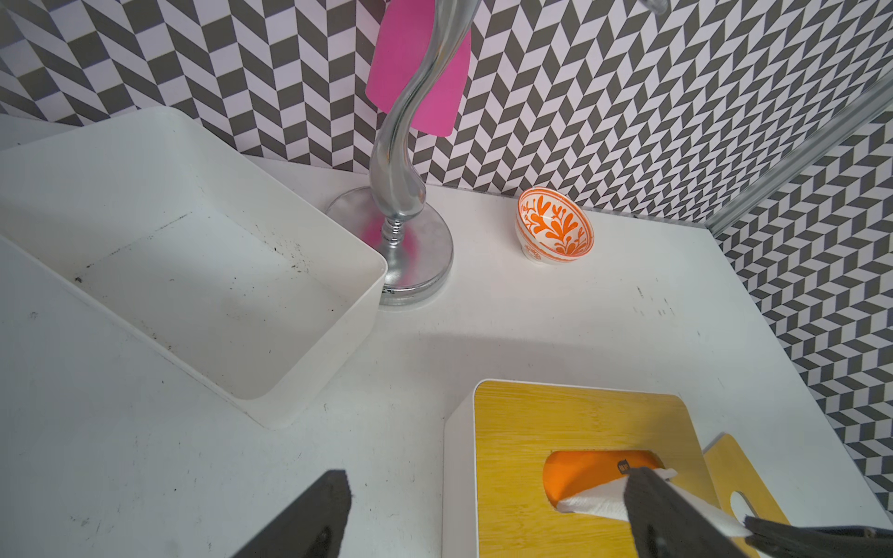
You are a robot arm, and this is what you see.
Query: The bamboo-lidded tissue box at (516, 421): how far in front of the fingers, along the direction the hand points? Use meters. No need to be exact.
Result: Only counting the approach direction, the bamboo-lidded tissue box at (516, 421) is forward of the fingertip plane by 0.11 meters.
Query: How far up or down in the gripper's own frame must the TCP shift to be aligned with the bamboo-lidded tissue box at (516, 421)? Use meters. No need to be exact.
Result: The gripper's vertical error to the bamboo-lidded tissue box at (516, 421), expressed in its own frame, is 0.09 meters down.
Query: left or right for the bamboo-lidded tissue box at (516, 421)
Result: The side of the gripper that the bamboo-lidded tissue box at (516, 421) is on is the right.
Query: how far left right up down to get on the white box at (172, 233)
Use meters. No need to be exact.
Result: Centering the claw on the white box at (172, 233) means moving it 0.29 meters left and 0.01 meters up.
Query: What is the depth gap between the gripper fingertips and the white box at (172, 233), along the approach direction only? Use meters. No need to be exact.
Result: Depth-wise, along the approach, the white box at (172, 233) lies in front of the fingers by 0.23 meters.
